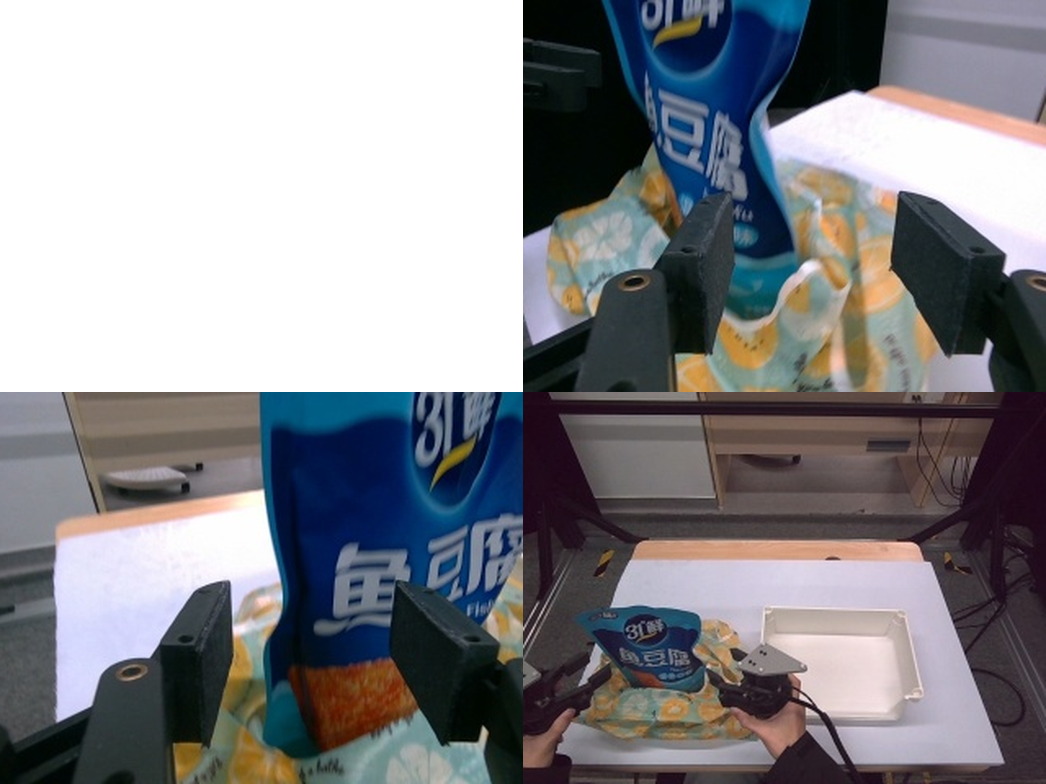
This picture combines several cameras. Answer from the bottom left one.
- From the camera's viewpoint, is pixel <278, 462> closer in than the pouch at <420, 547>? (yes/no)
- yes
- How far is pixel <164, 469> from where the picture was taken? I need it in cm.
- 196.6 cm
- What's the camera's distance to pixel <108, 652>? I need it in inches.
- 11.8 in
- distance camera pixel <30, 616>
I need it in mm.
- 1198 mm
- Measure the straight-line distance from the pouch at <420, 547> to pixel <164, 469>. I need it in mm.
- 2018 mm
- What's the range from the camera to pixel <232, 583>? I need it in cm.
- 37.7 cm
